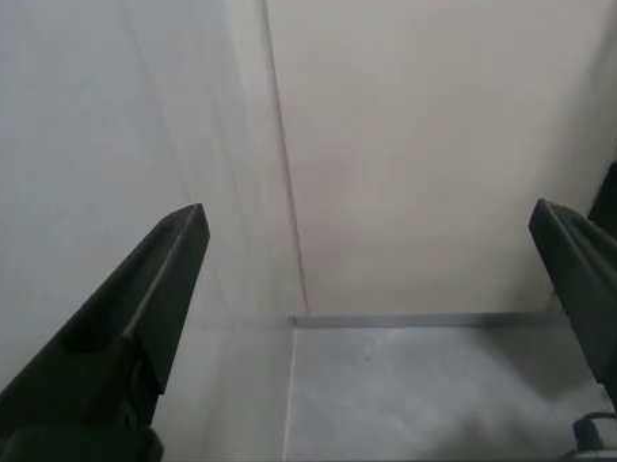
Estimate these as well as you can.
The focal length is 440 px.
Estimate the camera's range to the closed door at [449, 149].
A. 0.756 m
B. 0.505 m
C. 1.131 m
B

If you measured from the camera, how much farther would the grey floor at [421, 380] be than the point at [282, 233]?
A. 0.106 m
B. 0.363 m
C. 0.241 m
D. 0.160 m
D

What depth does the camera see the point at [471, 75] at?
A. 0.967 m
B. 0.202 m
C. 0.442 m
C

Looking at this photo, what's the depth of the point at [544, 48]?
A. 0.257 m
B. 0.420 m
B

